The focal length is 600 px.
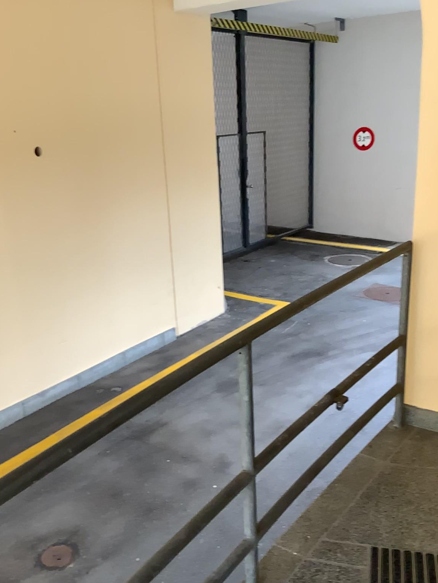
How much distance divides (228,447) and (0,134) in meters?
2.95

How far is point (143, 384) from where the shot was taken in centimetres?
139

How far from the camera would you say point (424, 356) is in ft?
9.50

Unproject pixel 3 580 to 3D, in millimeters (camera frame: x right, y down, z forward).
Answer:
(-1184, 1593, 3320)

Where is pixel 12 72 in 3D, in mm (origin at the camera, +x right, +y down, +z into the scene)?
(-1581, -1677, 4671)

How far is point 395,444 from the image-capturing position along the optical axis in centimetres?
288

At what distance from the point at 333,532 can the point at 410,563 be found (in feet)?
0.97

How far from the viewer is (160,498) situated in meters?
3.97

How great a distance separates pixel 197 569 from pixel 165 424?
6.40 feet

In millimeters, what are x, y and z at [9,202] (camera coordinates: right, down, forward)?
(-1657, -700, 4814)

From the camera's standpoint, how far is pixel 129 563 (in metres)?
3.39

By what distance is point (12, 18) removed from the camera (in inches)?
182

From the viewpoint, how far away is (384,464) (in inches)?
106

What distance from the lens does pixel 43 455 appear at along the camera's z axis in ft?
3.75

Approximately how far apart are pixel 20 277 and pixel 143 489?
81.3 inches

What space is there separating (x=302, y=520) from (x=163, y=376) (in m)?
1.21

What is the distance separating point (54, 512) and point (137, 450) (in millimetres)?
814

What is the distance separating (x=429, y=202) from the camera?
2689 millimetres
